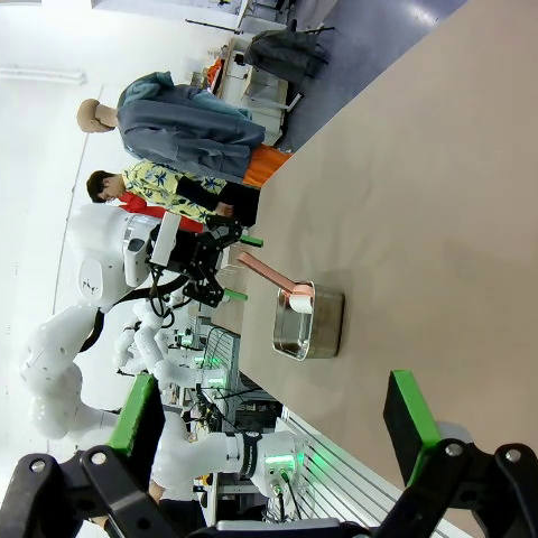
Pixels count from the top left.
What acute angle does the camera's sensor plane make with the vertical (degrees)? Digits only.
16
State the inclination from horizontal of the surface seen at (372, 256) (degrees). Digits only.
0
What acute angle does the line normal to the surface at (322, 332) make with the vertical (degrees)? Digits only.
76
